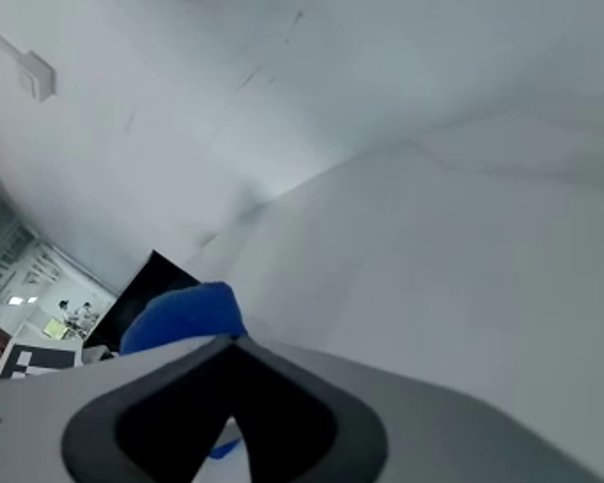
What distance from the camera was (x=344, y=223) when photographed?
0.979ft

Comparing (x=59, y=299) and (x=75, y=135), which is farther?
(x=59, y=299)

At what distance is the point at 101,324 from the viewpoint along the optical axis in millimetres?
364

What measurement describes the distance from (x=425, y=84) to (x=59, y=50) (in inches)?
23.66

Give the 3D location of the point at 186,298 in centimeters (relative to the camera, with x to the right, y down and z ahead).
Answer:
(-7.7, 4.1, 17.2)

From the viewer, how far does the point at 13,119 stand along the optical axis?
50.0 cm

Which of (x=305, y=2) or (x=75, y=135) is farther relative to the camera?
(x=75, y=135)

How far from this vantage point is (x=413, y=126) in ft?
1.01

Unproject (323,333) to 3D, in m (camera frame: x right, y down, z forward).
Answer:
(0.019, 0.076, 0.226)

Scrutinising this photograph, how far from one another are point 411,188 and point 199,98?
31.0 cm

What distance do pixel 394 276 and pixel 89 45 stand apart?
1.767 ft

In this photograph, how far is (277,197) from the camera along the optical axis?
18.97 inches

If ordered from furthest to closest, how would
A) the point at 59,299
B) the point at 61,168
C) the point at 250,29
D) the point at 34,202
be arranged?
1. the point at 59,299
2. the point at 34,202
3. the point at 61,168
4. the point at 250,29

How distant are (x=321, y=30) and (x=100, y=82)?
1.326ft

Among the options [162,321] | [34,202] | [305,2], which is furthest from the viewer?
[34,202]

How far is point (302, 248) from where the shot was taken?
32.7 centimetres

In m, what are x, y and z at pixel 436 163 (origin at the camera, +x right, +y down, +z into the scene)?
(0.132, -0.071, 0.250)

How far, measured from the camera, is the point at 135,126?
0.42 meters

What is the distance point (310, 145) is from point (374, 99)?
4.40 inches

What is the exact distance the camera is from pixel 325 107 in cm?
31.4

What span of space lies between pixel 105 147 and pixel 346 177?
557 millimetres

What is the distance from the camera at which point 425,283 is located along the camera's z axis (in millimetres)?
191
